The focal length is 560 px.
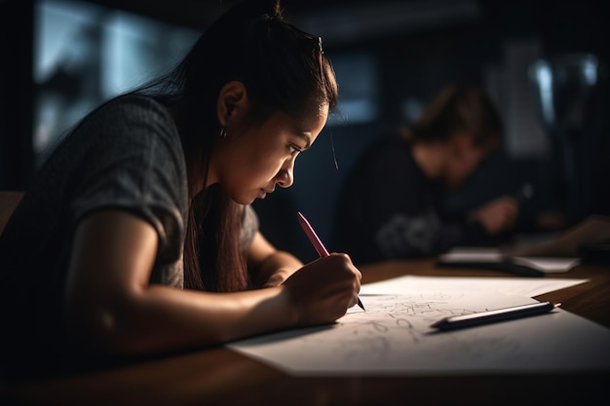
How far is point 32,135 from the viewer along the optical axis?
7.39 feet

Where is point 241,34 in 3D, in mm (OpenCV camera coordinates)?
(-79, -209, 693)

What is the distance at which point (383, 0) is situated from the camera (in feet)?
10.3

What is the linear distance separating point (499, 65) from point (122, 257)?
2808mm

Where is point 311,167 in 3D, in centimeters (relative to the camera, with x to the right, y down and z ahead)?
(4, -22, 349)

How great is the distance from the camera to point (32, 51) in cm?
223

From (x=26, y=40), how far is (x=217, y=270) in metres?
1.80

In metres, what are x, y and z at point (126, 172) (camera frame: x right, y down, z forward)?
(-0.16, -0.03, 0.51)

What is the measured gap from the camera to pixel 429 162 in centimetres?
207

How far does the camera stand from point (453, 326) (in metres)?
0.57

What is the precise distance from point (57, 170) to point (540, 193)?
2.59 metres

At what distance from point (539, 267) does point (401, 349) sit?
81cm

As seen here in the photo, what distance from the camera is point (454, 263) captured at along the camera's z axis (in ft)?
4.12

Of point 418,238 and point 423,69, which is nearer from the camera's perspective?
point 418,238

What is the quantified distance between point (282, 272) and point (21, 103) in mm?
1746

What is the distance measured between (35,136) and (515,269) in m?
1.95

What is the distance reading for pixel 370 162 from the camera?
1945 millimetres

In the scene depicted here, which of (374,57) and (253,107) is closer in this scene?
(253,107)

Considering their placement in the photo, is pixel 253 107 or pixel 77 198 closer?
pixel 77 198

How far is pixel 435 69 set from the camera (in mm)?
3105

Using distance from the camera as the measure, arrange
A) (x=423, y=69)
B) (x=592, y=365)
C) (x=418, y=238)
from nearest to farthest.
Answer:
(x=592, y=365) → (x=418, y=238) → (x=423, y=69)

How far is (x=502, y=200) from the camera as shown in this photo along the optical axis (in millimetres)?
1932

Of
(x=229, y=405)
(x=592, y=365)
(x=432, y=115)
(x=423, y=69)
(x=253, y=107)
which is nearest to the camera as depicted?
(x=229, y=405)
